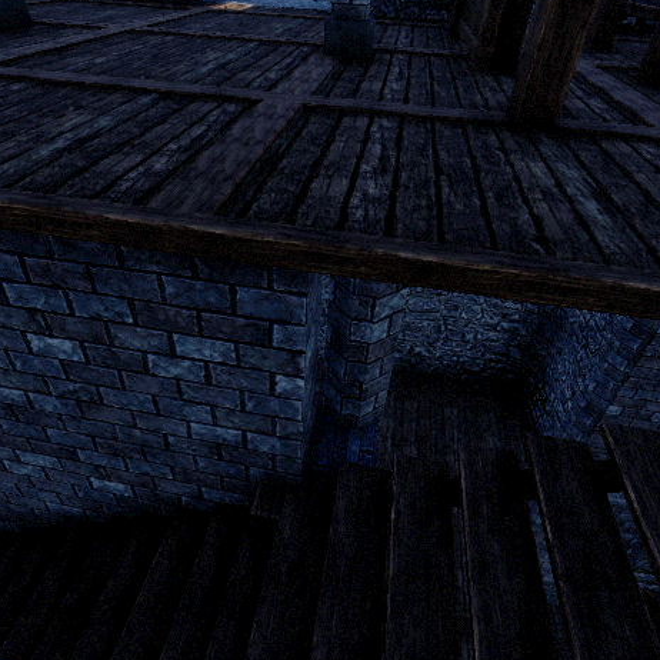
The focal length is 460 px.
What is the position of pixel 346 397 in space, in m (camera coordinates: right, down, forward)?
(0.12, 0.48, 3.40)

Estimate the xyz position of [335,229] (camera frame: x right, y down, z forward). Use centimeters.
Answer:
(2, -46, 201)

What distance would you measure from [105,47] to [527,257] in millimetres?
5428

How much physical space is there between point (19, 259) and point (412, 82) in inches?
150

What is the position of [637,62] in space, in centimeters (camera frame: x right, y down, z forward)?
(417, -365, 598)

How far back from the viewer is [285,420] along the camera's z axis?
278 cm

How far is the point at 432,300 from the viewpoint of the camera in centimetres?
1333

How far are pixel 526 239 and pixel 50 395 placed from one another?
2993mm

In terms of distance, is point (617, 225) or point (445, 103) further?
point (445, 103)

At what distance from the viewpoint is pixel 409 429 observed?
13564 millimetres

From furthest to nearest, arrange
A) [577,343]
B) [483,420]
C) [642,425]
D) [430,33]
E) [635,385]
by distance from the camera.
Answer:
[483,420] > [577,343] > [430,33] > [642,425] > [635,385]

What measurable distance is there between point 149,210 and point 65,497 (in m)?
3.10

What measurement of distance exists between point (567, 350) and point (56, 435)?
11.6 m

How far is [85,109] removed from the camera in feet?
10.3

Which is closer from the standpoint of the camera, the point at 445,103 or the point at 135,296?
the point at 135,296

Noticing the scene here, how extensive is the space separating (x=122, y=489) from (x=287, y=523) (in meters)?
1.51

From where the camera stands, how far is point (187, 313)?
2333mm

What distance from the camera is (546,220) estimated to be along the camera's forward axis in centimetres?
219

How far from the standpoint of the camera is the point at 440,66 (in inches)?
198

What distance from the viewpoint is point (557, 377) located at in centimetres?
1219

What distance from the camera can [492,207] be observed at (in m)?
2.26

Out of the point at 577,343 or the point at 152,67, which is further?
the point at 577,343

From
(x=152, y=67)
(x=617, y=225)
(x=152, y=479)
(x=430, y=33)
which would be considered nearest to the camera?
(x=617, y=225)
